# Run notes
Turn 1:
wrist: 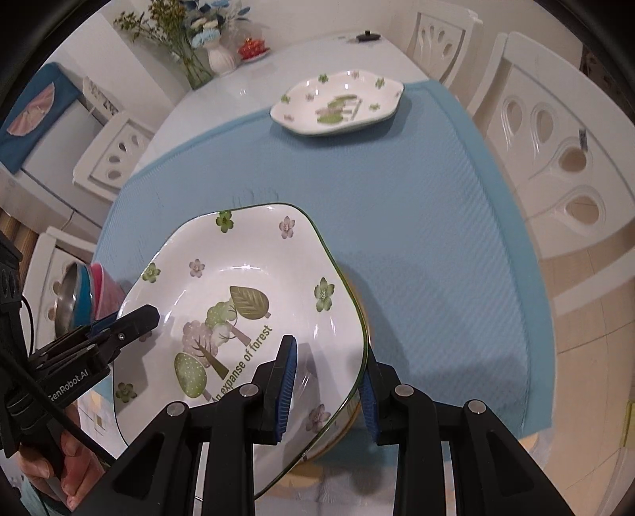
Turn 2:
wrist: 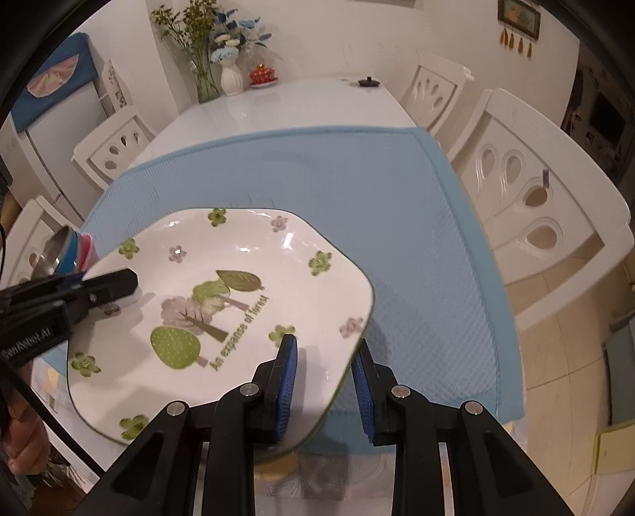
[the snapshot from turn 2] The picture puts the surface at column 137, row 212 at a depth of 31 centimeters.
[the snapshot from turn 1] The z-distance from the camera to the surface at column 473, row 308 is 16 centimeters.
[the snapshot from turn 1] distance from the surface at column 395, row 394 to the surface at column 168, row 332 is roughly 17 centimeters
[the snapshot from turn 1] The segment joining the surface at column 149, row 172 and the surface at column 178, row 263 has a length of 40 centimeters.
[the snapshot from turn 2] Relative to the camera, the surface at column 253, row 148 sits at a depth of 36 centimeters.
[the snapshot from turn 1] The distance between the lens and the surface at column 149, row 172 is 38 centimeters.
